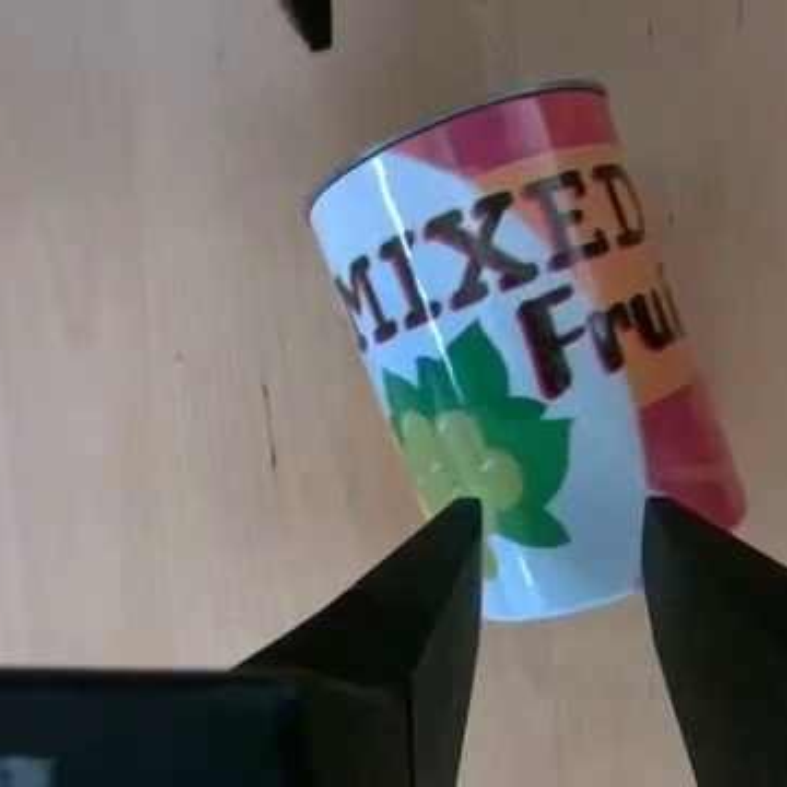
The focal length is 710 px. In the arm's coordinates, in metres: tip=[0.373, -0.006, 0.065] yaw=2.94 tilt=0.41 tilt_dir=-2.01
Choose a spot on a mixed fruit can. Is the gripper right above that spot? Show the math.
Mixed fruit can: at (521, 370)
Spot straight below the gripper: (507, 491)
Offset right in the picture ~ -0.005 m
Offset up in the picture ~ 0.024 m
Picture right, in the arm's axes = (cos(yaw), sin(yaw)) = (cos(2.94), sin(2.94)) = (-0.980, 0.200)
Picture up, in the arm's axes = (-sin(yaw), cos(yaw)) = (-0.200, -0.980)
Move = offset right * picture right + offset up * picture up = -0.005 * (-0.980, 0.200) + 0.024 * (-0.200, -0.980) = (0.000, -0.025) m
New position = tip + move = (0.373, -0.006) + (0.000, -0.025) = (0.373, -0.031) m
Distance to move = sqrt(0.000**2 + (-0.025)**2) = 0.025 m
Lined up (within 0.02 m)? 0.025 >= 0.02, so no
